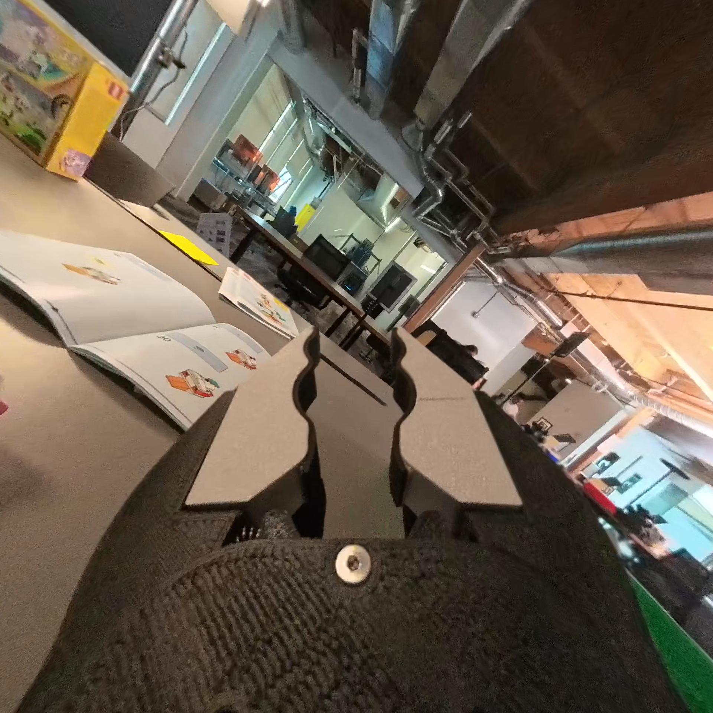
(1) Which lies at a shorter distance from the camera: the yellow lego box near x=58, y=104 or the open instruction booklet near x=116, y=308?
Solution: The open instruction booklet.
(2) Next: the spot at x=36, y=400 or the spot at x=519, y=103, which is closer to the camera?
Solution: The spot at x=36, y=400.
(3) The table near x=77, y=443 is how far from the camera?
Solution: Roughly 14.5 cm.
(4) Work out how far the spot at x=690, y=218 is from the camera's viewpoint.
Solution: Roughly 272.2 cm.
